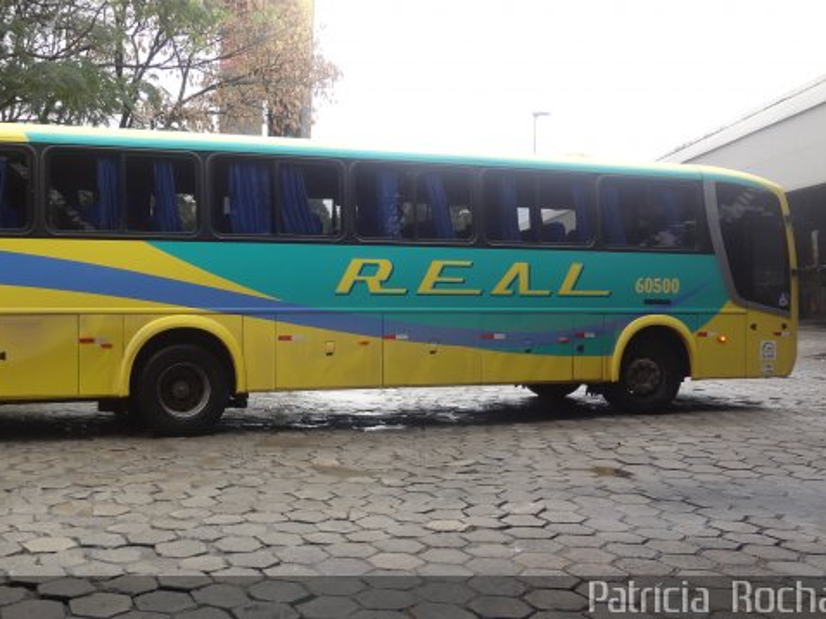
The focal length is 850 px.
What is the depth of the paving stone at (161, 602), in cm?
377.3
